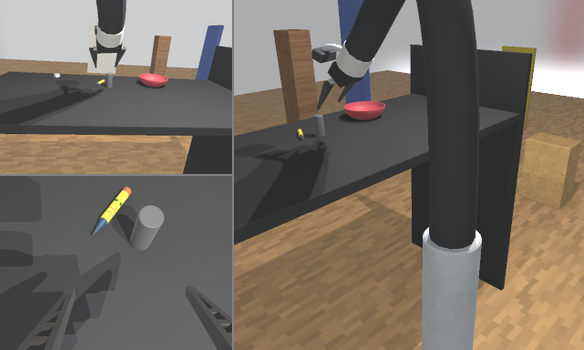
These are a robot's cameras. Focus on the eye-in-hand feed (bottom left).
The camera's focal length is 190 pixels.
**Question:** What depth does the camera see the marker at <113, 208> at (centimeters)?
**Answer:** Somewhere near 24.8 centimeters.

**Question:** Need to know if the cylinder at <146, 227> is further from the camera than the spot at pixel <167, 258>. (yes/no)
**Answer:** No

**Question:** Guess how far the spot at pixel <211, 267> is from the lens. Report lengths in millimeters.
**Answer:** Close to 245 millimeters.

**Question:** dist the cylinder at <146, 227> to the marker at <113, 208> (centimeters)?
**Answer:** The distance is about 7.7 centimeters.

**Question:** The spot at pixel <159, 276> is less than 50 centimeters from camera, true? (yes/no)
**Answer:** Yes

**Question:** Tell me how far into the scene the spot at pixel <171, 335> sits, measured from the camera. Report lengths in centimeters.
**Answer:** Around 21.5 centimeters.

